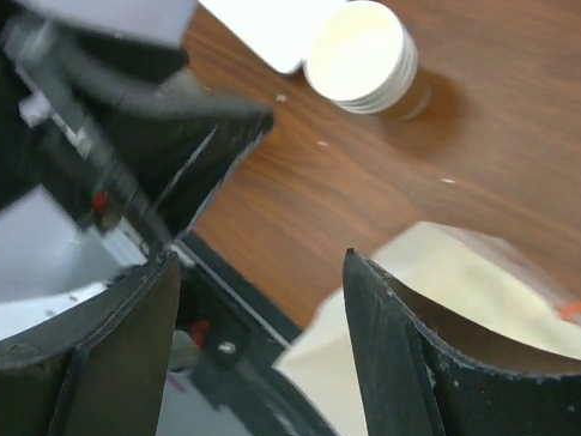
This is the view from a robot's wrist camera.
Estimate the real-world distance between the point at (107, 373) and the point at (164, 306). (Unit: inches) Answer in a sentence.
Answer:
Measured in 3D, the distance from the point at (107, 373) to the point at (164, 306) is 1.8 inches.
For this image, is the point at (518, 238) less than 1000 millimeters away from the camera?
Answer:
Yes
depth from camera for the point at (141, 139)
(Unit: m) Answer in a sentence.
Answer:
From the lens, the point at (141, 139) is about 0.177 meters away.
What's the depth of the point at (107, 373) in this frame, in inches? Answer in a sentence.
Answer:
The z-distance from the camera to the point at (107, 373) is 3.2 inches.
